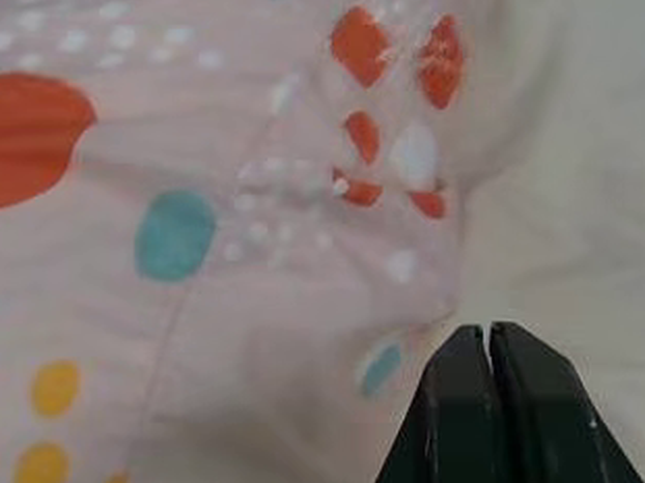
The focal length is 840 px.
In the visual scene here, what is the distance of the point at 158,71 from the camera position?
289 mm

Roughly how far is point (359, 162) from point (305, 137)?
2.1 centimetres

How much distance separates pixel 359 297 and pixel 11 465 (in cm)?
11.0

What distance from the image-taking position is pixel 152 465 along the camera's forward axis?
0.238 metres

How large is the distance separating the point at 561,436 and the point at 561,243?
353 millimetres

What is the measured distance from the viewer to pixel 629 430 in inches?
14.35

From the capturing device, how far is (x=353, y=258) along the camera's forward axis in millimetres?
272

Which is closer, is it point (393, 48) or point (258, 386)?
point (258, 386)

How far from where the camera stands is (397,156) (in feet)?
0.983

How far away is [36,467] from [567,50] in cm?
36.9

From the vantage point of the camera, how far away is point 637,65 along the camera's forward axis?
0.466 meters

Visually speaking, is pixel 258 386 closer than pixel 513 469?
No

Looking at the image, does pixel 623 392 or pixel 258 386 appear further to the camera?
pixel 623 392

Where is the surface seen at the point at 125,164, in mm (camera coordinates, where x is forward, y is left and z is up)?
(273, 62, 24)

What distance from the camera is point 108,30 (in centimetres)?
29.9

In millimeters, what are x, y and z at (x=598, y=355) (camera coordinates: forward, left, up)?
(384, -130, -54)

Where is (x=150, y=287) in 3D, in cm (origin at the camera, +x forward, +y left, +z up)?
(25.5, 5.1, -1.3)

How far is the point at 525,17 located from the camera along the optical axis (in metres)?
0.492

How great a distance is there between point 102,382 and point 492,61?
1.042 ft

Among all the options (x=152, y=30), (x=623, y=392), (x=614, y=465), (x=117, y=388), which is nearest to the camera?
(x=614, y=465)

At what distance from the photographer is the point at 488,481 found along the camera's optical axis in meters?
0.075

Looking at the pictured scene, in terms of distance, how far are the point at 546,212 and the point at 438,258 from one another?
0.161 metres

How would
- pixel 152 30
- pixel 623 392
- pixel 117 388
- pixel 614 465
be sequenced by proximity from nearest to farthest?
pixel 614 465 → pixel 117 388 → pixel 152 30 → pixel 623 392
